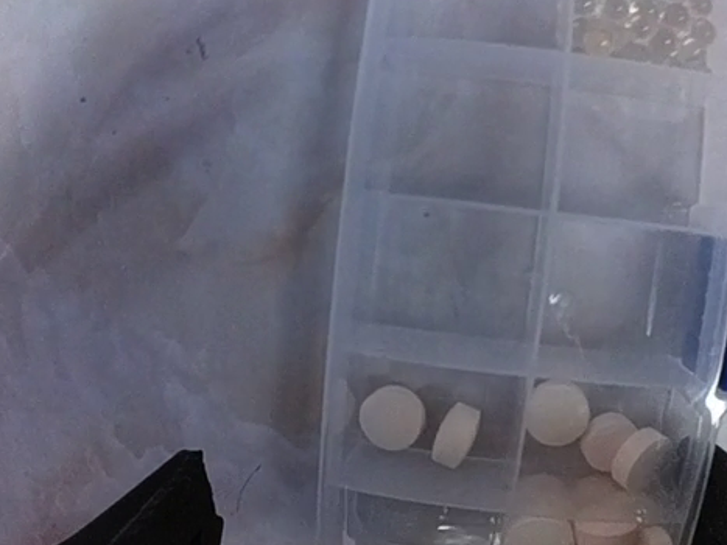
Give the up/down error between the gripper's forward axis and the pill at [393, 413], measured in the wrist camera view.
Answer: up by 4mm
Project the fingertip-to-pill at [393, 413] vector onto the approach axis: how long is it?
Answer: 14mm
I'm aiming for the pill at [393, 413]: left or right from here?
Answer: left
